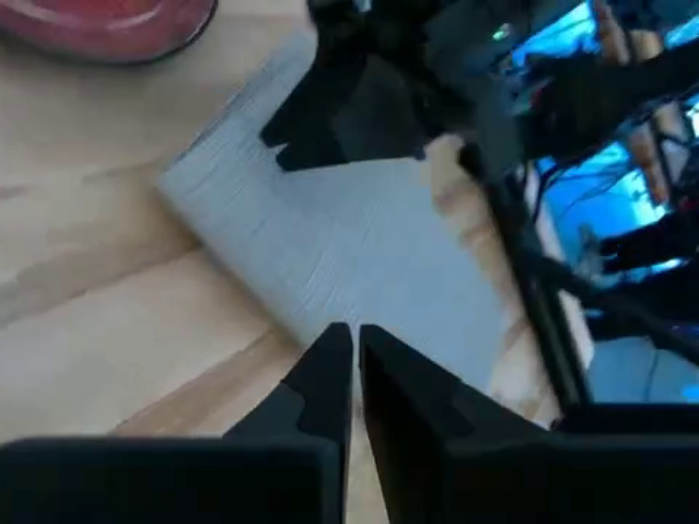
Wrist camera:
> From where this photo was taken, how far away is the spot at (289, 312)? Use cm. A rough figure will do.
33 cm.
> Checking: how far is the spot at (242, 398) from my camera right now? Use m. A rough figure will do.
0.31 m.
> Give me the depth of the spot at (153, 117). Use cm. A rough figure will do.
30 cm.
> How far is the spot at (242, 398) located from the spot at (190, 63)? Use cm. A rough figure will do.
24 cm.
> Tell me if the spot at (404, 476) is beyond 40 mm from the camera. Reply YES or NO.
YES.
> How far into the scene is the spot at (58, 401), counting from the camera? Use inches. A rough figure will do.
9 in.
